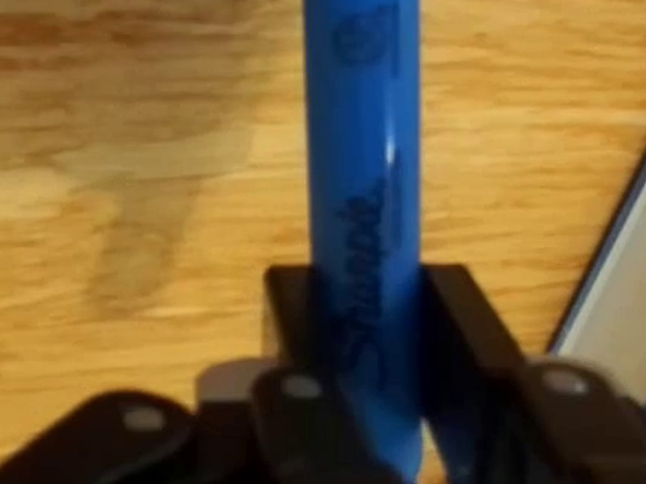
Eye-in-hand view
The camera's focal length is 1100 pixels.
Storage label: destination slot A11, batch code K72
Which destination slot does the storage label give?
Slot A11
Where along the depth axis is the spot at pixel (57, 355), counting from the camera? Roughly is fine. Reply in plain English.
I'd estimate 9 inches.
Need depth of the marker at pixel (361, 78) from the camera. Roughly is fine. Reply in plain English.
The camera is 6 inches from the marker at pixel (361, 78).
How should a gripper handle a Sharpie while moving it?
It should hold the barrel firmly enough that it doesn't slip, without squeezing hard enough to crack the plastic.
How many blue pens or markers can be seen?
There is one blue marker in view.
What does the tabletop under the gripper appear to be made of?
The tabletop appears to be made of wood.
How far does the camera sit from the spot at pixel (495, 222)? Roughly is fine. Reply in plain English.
Somewhere near 10 inches.
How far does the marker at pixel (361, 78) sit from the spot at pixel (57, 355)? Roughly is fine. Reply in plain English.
About 4 inches, straight-line.
